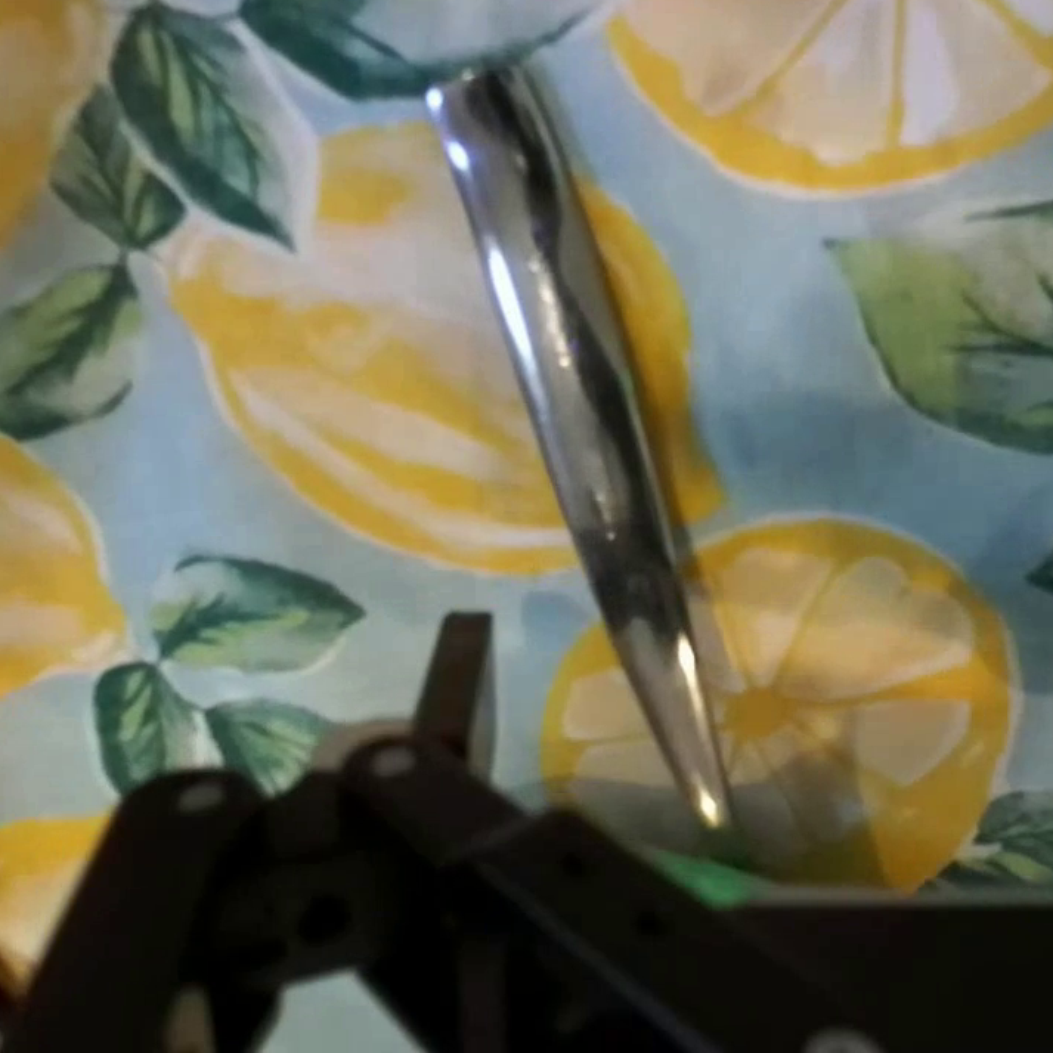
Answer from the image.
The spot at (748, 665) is 0.000 m above the work surface.
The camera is 0.157 m above the work surface.
